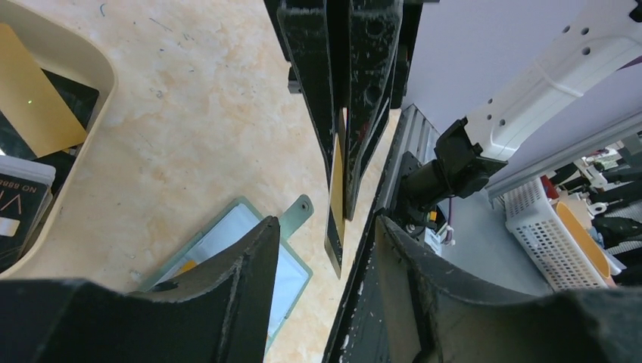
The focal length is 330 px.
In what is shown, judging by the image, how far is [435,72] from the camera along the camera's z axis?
0.720 metres

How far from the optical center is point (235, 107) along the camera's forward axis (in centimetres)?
36.8

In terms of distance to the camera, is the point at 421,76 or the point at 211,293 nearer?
the point at 211,293

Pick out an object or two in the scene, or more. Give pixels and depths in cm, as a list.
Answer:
- gold card (33, 99): 20.8 cm
- whitish card (27, 168): 18.9 cm
- tan oval dish (102, 72): 24.3 cm
- black card (76, 94): 24.1 cm

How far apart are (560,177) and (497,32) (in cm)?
81.7

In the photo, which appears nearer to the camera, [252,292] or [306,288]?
[252,292]

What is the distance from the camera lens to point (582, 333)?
3.3cm

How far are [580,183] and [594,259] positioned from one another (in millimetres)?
552

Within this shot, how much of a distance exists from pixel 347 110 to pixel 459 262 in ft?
1.505

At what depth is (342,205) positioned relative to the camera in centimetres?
19.6

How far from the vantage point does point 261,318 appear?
10.6 centimetres

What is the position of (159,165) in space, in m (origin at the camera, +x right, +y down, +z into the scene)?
(-0.140, -0.013, 0.273)

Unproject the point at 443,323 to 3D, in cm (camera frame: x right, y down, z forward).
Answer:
(2.2, 2.7, 6.1)

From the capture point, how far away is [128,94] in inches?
11.22

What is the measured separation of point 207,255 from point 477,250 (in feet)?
1.712

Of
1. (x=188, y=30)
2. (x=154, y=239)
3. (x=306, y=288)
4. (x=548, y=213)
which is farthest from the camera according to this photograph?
(x=548, y=213)

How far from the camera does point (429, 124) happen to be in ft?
2.573

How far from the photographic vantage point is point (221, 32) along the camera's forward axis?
419 mm
